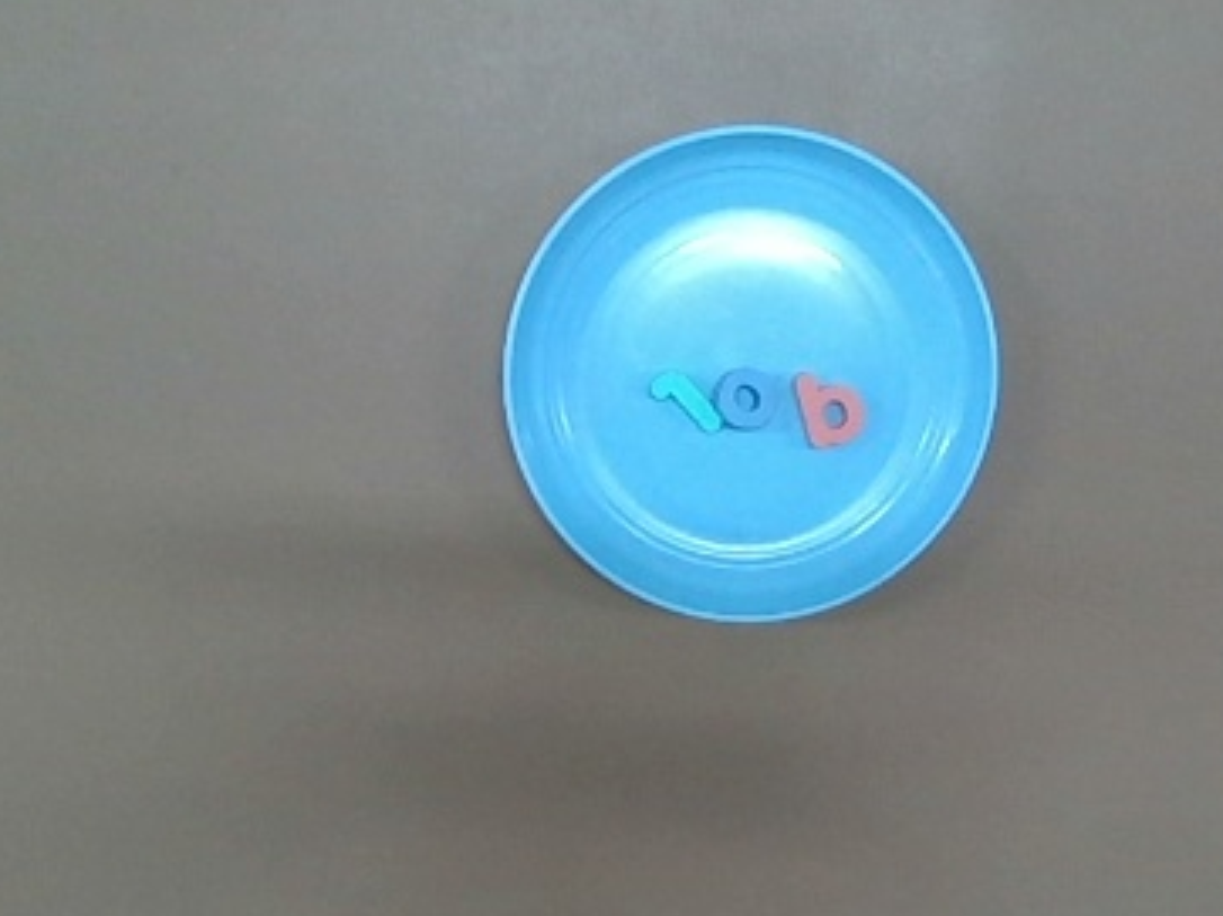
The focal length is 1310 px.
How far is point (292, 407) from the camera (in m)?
0.54
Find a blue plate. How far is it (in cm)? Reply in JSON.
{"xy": [751, 336], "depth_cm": 53.9}
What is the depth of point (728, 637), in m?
0.57
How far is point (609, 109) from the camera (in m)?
0.52
